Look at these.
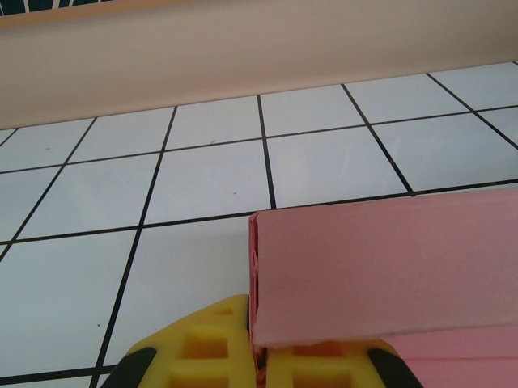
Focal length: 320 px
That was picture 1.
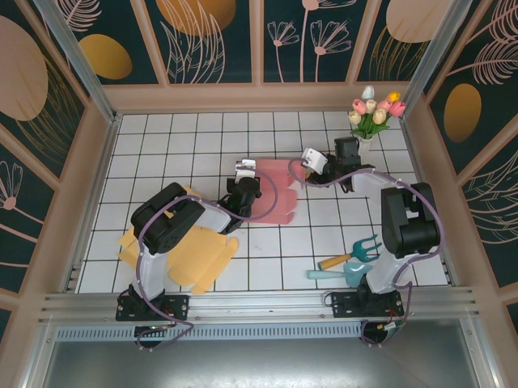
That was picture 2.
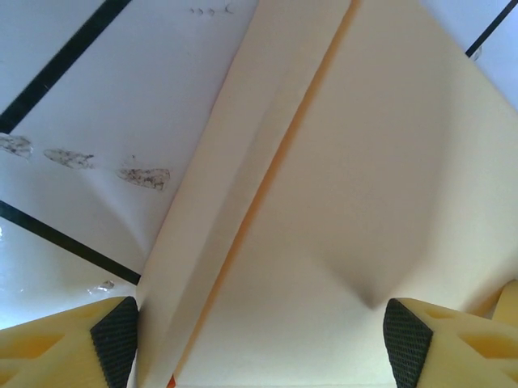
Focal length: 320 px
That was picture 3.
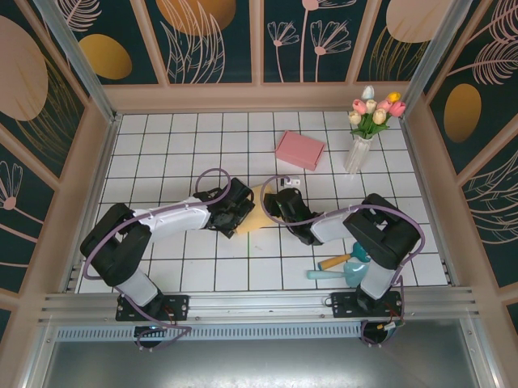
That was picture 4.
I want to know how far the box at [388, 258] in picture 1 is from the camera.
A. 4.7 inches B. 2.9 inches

B

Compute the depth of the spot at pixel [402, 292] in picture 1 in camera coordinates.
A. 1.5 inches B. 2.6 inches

B

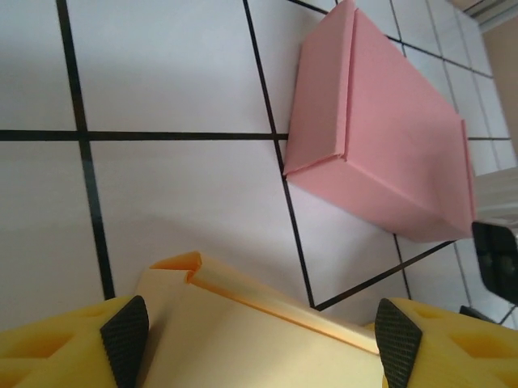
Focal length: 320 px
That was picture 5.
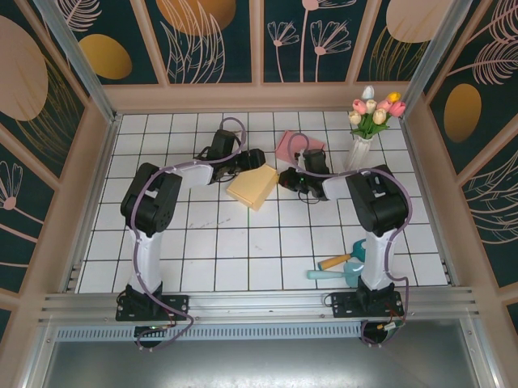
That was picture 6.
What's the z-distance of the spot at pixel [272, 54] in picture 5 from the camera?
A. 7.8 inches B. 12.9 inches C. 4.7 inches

A

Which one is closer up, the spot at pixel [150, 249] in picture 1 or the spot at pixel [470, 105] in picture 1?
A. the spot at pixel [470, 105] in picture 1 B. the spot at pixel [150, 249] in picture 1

B

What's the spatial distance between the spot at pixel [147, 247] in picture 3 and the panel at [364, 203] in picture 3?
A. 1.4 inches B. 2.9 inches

B

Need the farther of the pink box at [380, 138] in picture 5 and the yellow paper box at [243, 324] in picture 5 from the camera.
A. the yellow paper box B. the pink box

B

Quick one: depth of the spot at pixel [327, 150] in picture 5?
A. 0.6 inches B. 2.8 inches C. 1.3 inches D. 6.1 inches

D

